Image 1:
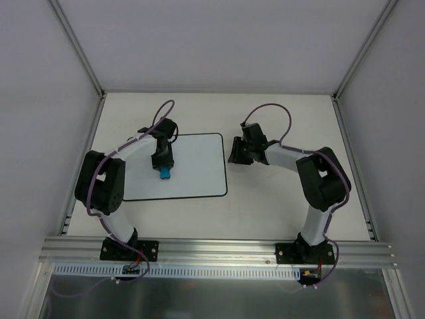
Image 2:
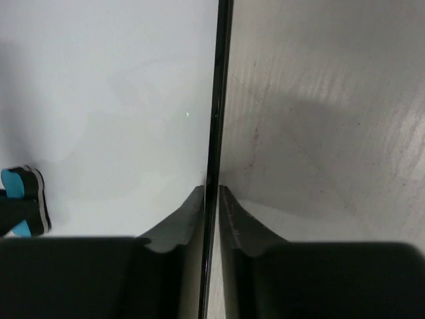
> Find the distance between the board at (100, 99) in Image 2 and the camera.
19.1 centimeters
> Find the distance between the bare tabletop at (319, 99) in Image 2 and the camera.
11.8 centimeters
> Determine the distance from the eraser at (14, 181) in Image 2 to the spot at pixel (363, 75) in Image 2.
28.5 centimeters
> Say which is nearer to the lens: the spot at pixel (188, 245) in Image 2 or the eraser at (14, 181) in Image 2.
the spot at pixel (188, 245) in Image 2
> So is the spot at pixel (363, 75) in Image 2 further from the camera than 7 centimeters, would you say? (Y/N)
Y
